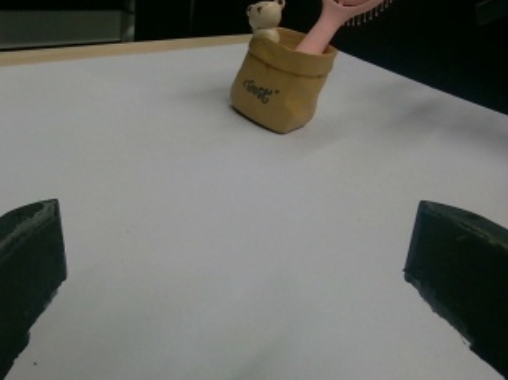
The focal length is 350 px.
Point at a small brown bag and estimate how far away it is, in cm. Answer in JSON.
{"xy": [279, 83], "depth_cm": 30.8}
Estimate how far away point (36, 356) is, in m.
0.140
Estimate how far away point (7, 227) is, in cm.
7.2
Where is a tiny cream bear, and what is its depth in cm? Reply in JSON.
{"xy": [264, 12], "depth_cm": 29.9}
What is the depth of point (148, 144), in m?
0.281
